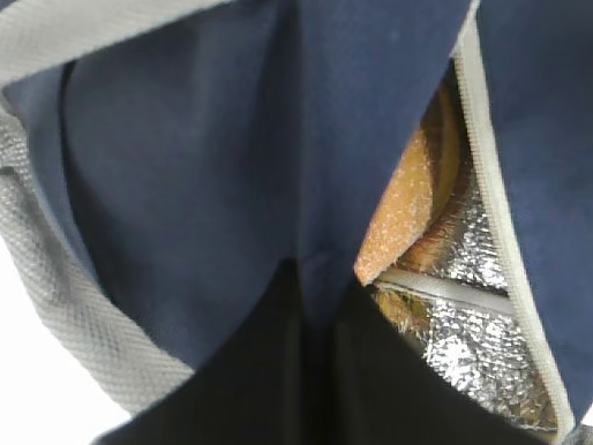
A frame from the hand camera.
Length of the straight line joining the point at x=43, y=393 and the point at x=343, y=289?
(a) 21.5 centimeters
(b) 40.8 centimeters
(a) 21.5 centimeters

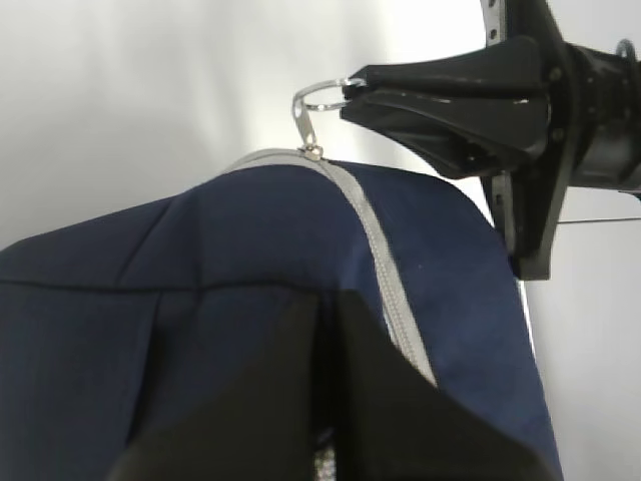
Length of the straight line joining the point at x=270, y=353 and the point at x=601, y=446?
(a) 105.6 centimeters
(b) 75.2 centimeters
(b) 75.2 centimeters

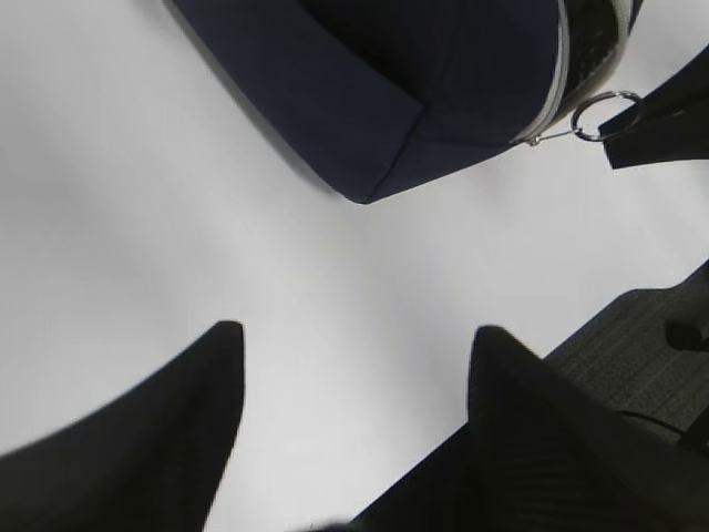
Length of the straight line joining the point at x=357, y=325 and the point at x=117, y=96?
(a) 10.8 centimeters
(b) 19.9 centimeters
(b) 19.9 centimeters

